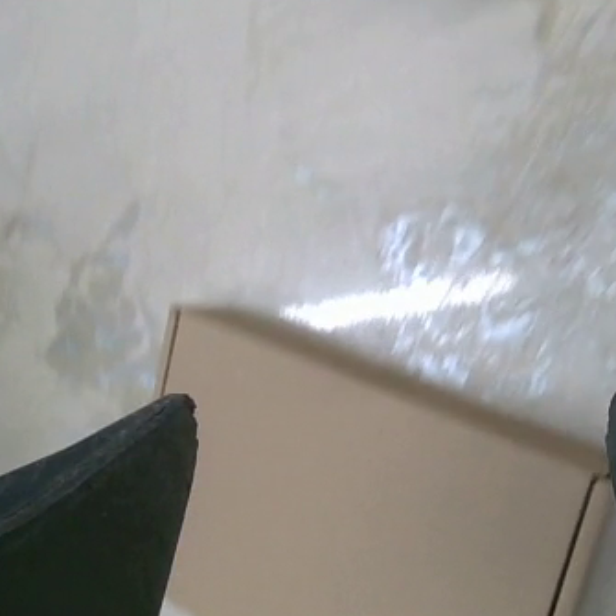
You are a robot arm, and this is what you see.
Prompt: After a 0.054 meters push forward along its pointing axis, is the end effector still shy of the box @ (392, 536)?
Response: no

